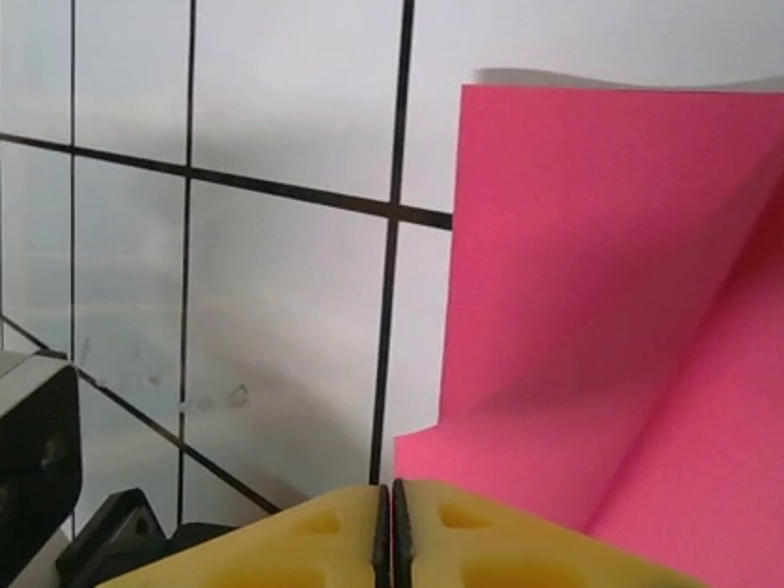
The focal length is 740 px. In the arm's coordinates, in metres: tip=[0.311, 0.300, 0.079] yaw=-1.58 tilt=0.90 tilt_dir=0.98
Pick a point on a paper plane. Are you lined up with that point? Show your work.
Paper plane: at (714, 353)
Spot straight below the gripper: (644, 423)
Gap right in the image ≈ 0.012 m
Gap up in the image ≈ 0.014 m
Image right, in the arm's axes = (cos(yaw), sin(yaw)) = (cos(-1.58), sin(-1.58)) = (-0.009, -1.000)
Image up, in the arm's axes = (-sin(yaw), cos(yaw)) = (1.000, -0.009)
Move = gap right * image right + gap up * image up = 0.012 * (-0.009, -1.000) + 0.014 * (1.000, -0.009) = (0.014, -0.012) m
New position = tip + move = (0.311, 0.300) + (0.014, -0.012) = (0.325, 0.288) m
Distance to move = sqrt(0.014^2 + (-0.012)^2) = 0.018 m
Lined up (within 0.02 m)? 0.018 < 0.02, so yes
